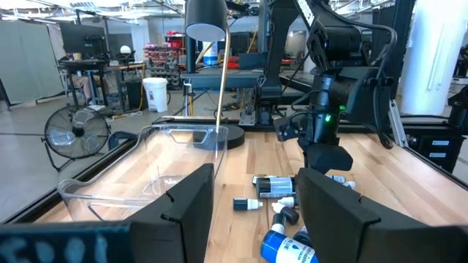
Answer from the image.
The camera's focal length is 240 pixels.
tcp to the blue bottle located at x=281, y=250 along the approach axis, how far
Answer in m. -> Only counting the approach direction, the blue bottle located at x=281, y=250 is forward of the fingertip plane by 0.104 m.
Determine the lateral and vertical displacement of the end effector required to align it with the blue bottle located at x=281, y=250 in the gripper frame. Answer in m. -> The planar move that aligns the end effector with the blue bottle located at x=281, y=250 is 0.040 m to the right and 0.155 m down.
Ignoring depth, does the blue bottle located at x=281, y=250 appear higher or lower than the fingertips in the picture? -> In the picture, the blue bottle located at x=281, y=250 appears lower than the fingertips.
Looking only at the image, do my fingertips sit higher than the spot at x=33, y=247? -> Yes.
